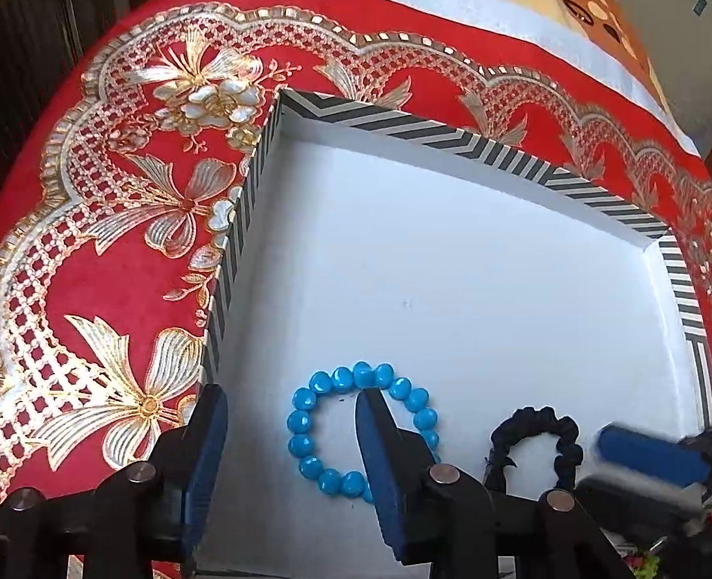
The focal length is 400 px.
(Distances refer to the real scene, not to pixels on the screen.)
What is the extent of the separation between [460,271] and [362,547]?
0.475 feet

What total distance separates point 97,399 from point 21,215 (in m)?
0.118

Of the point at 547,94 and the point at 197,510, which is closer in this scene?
the point at 197,510

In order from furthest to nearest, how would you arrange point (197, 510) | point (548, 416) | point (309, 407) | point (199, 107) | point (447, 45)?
point (447, 45) > point (199, 107) > point (548, 416) > point (309, 407) > point (197, 510)

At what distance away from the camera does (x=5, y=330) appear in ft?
0.439

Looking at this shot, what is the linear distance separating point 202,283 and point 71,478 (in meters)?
0.106

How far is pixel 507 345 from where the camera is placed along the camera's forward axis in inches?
7.91

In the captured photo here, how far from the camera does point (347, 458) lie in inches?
6.02

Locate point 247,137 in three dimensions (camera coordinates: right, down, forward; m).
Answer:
(-0.063, -0.093, 0.225)

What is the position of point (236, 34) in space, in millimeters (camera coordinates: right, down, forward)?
(-80, -189, 244)

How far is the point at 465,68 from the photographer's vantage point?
28.7cm

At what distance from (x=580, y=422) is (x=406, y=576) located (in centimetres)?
12.8

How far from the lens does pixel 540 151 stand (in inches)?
11.87

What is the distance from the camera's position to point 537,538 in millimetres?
66

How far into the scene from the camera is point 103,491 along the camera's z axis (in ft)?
0.200

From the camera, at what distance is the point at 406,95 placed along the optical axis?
26.8cm

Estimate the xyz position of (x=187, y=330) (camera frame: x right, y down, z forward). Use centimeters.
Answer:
(-7.3, 1.8, 16.2)

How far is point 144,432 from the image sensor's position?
0.137 m

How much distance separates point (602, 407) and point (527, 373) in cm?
6.4

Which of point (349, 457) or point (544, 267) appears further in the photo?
point (544, 267)

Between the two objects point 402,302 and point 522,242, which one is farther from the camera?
point 522,242

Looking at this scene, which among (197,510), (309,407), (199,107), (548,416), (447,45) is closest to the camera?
(197,510)

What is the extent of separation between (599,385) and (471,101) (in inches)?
8.70
